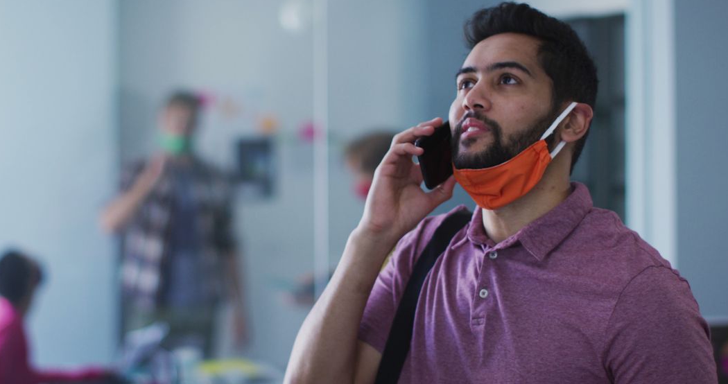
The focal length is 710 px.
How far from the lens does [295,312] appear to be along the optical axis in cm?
350

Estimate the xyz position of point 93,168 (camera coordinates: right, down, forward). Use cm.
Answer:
(-125, -11, 331)

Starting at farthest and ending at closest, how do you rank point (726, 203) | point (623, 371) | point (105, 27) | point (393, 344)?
point (105, 27) > point (726, 203) > point (393, 344) > point (623, 371)

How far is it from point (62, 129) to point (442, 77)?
5.82 feet

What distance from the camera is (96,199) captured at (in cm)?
332

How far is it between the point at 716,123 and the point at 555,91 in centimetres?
156

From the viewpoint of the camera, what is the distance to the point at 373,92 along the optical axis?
11.4ft

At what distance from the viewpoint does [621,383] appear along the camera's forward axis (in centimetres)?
121

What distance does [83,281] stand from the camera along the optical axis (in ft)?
10.8

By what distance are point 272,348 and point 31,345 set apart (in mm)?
1084

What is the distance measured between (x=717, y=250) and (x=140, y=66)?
2626 mm

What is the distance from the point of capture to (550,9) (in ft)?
10.7

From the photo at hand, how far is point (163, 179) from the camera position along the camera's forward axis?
11.1ft

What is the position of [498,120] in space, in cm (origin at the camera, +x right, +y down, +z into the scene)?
(28, -15, 149)

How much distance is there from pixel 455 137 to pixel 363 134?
1.96 metres

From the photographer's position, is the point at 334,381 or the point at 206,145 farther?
the point at 206,145

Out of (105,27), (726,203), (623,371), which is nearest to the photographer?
(623,371)

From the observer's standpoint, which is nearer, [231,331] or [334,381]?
[334,381]

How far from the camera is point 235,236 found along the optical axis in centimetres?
348

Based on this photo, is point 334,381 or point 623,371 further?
point 334,381

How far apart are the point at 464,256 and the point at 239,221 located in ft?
6.97

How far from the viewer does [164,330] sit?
3366 millimetres

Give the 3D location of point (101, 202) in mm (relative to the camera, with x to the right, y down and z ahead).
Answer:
(-1223, 47, 3326)
